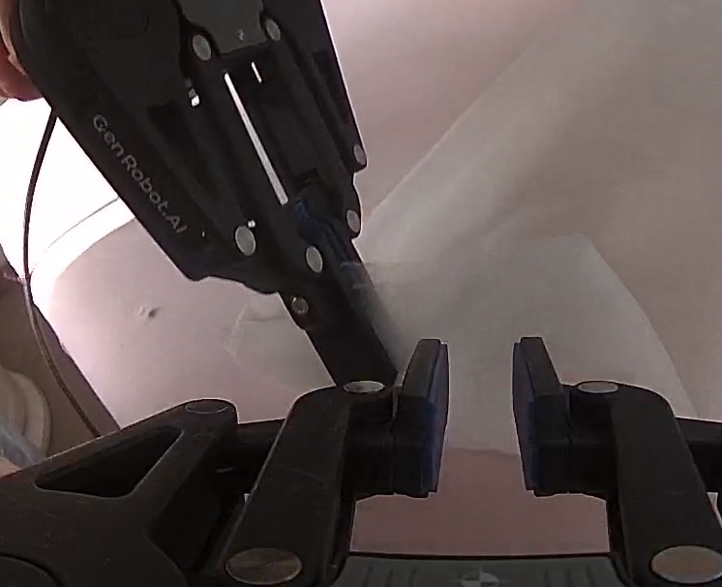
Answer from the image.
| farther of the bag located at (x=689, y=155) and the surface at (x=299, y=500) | the bag located at (x=689, y=155) |
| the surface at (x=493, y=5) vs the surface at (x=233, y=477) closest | the surface at (x=233, y=477) |
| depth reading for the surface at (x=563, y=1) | 354 millimetres |
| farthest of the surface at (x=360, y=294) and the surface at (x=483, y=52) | the surface at (x=483, y=52) |
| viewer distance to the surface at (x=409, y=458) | 101 millimetres |
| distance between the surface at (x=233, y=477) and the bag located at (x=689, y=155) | 229 millimetres |
